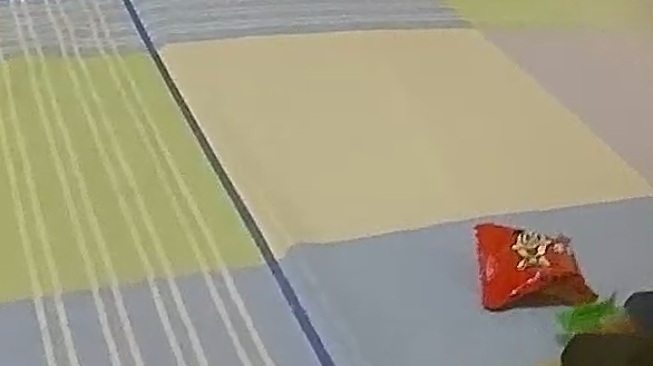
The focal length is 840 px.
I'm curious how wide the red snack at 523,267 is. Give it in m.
The red snack at 523,267 measures 0.024 m across.
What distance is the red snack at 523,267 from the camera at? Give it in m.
From the viewpoint of this photo, the red snack at 523,267 is 0.260 m away.
